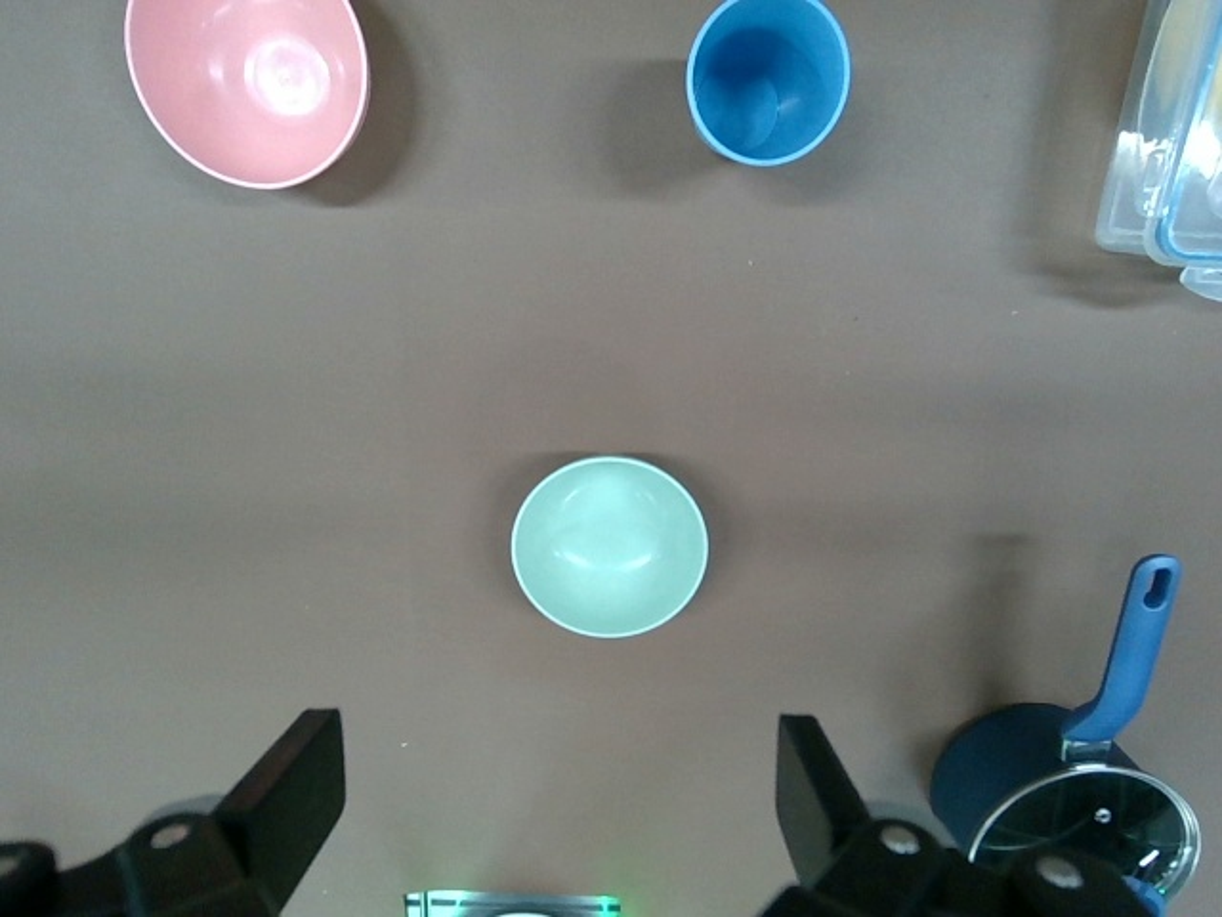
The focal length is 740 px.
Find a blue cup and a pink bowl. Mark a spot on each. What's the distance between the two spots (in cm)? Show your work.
Blue cup: at (770, 58), depth ≈ 44.5 cm
Pink bowl: at (252, 86), depth ≈ 46.4 cm
Offset across the image ≈ 32.4 cm
Depth offset = 46.4 − 44.5 = 1.9 cm
Straight-line distance = √(offset across the image² + depth offset²) = √(32.4² + 1.9²) = 32.5 cm
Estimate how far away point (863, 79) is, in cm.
47.5
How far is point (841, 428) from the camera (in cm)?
54.4
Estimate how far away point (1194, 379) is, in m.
0.53
